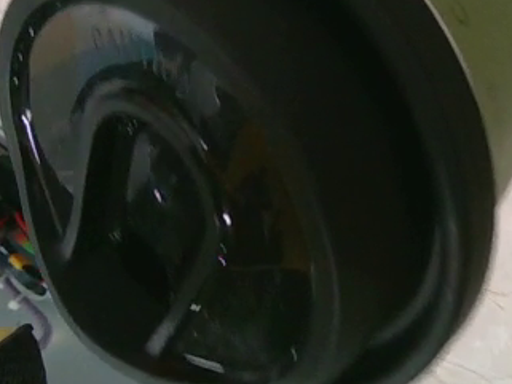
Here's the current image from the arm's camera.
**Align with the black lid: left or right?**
left

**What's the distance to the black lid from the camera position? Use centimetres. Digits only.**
7.3

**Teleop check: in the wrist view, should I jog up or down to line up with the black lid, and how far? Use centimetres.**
3.6 up

